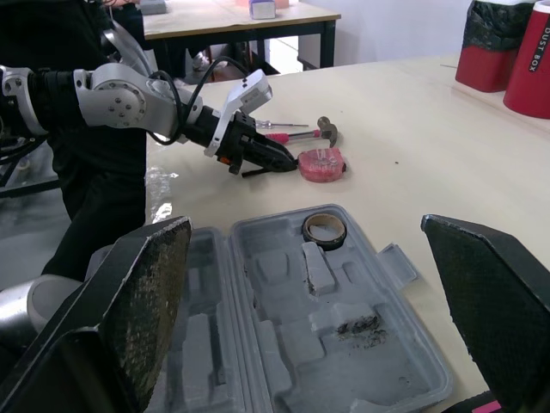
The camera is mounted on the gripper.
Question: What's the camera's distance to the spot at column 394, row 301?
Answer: The estimated depth of the spot at column 394, row 301 from the camera is 26.6 cm.

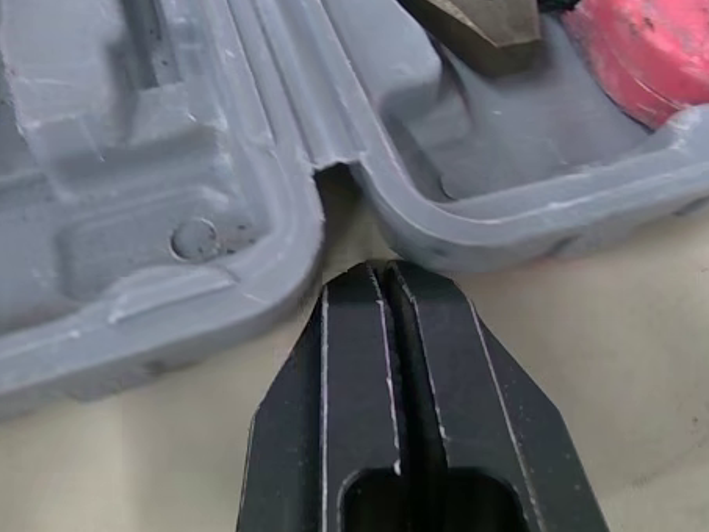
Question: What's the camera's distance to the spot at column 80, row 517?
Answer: The estimated depth of the spot at column 80, row 517 from the camera is 8.6 cm.

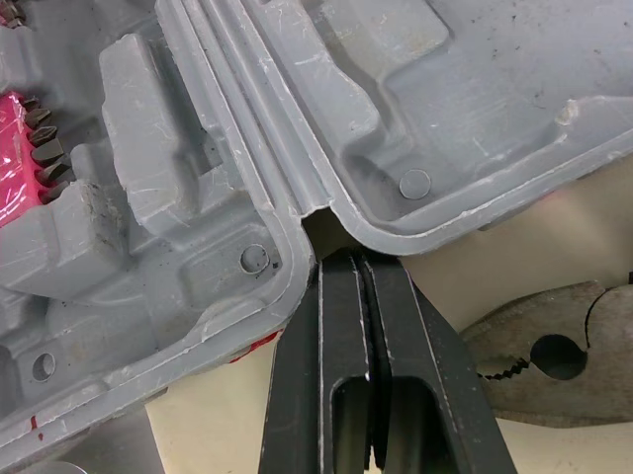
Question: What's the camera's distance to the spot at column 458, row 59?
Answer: The estimated depth of the spot at column 458, row 59 from the camera is 10.4 cm.

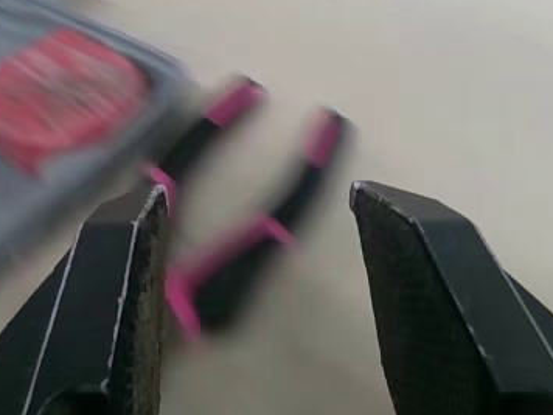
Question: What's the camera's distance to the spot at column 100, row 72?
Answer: The estimated depth of the spot at column 100, row 72 from the camera is 21.7 cm.

